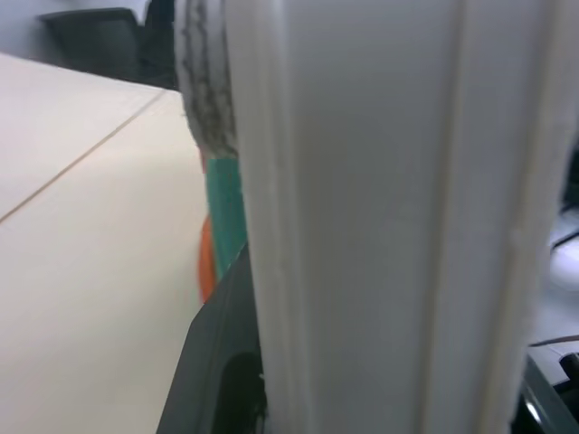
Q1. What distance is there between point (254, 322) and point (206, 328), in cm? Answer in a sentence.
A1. The real-world distance between point (254, 322) and point (206, 328) is approximately 0.8 cm.

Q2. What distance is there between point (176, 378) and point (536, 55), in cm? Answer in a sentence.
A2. The real-world distance between point (176, 378) and point (536, 55) is approximately 7.1 cm.

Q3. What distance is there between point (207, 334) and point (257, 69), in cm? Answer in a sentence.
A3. The real-world distance between point (207, 334) and point (257, 69) is approximately 4.3 cm.

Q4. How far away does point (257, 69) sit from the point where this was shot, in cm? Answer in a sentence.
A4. The z-distance from the camera to point (257, 69) is 4.9 cm.

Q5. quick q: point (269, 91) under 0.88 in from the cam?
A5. no

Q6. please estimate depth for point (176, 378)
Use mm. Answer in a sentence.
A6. Relative to the camera, point (176, 378) sits at a depth of 58 mm.

